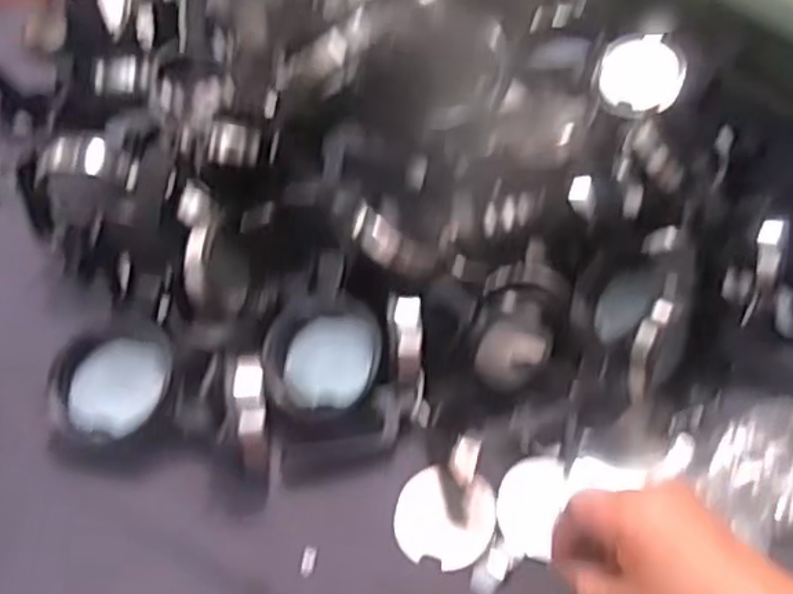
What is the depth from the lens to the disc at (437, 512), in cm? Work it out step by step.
Opposite edges: (442, 471), (443, 572)
Actual span across the line of sight ≈ 5.8 cm
Span in the image = √((443 − 442)² + (572 − 471)²) = 101 px
Focal length ≈ 830 px
Distance = focal length × actual span / span in the image = 830 × 5.8 / 101 = 47.7 cm
